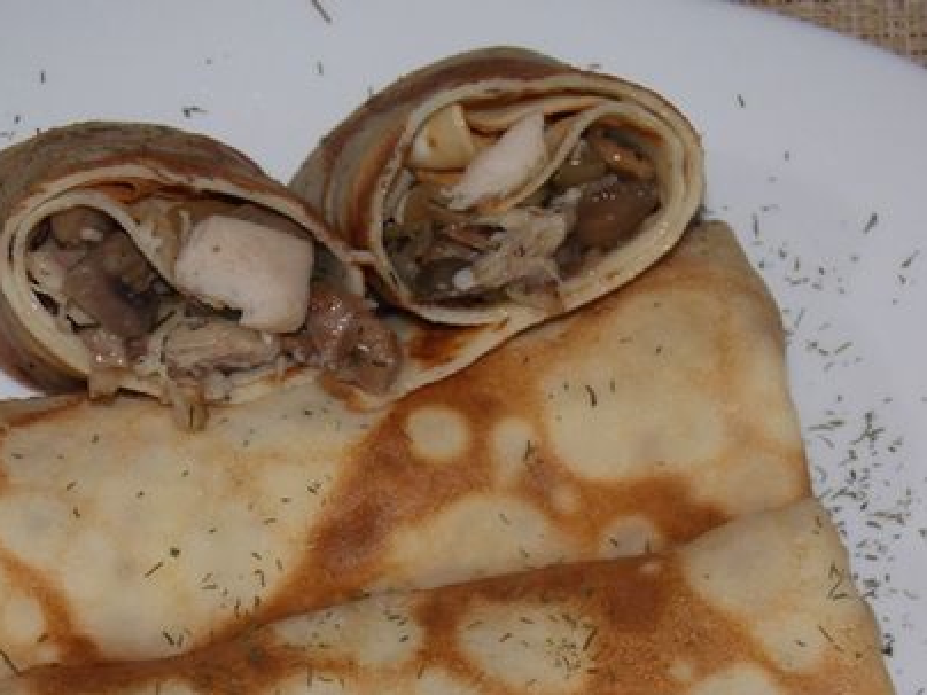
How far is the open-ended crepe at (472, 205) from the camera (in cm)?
62.4
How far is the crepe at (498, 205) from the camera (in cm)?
62.4
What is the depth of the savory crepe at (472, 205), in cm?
62.4
